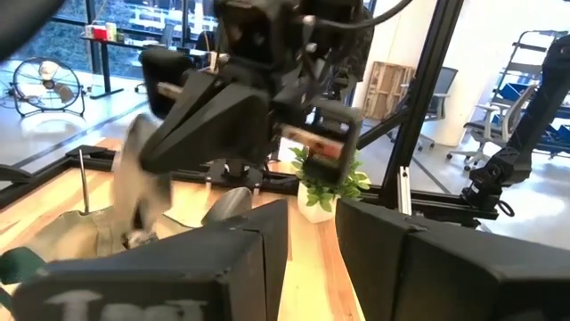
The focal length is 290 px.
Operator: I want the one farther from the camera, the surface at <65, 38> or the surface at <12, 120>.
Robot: the surface at <65, 38>
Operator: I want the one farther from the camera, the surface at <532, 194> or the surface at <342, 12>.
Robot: the surface at <532, 194>
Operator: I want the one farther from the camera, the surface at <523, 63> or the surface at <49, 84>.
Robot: the surface at <523, 63>
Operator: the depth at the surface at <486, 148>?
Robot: around 3.69 m
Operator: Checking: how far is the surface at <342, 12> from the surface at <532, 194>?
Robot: around 4.19 m
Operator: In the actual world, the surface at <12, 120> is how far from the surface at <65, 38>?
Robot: around 1.85 m
